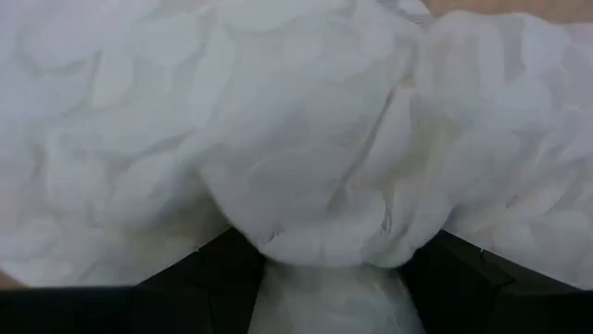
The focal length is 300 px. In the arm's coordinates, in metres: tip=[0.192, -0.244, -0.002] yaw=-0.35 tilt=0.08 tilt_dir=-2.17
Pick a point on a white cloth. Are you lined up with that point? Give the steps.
White cloth: at (323, 288)
Where the gripper would land: (326, 222)
Gap right in the picture: about -0.002 m
Gap up in the picture: about -0.002 m
Picture right, in the arm's axes = (cos(yaw), sin(yaw)) = (cos(-0.35), sin(-0.35)) = (0.939, -0.343)
Picture up, in the arm's axes = (-sin(yaw), cos(yaw)) = (0.343, 0.939)
Move = gap right * picture right + gap up * picture up = -0.002 * (0.939, -0.343) + (-0.002) * (0.343, 0.939) = (-0.003, -0.001) m
Goal = tip + move = (0.192, -0.244) + (-0.003, -0.001) = (0.189, -0.245) m
Distance to move = sqrt((-0.003)^2 + (-0.001)^2) = 0.003 m
Lined up (within 0.02 m)? 0.003 < 0.02, so yes
